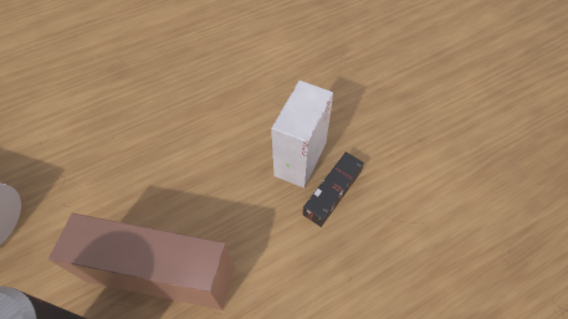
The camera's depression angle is 60°.
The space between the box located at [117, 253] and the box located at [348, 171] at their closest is 75 mm.
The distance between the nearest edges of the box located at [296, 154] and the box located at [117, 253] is 92 mm.
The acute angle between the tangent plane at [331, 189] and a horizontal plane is 0°.
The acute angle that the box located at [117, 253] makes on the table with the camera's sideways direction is 12°.
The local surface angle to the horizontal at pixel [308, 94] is 0°.
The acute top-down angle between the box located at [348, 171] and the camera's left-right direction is 53°.
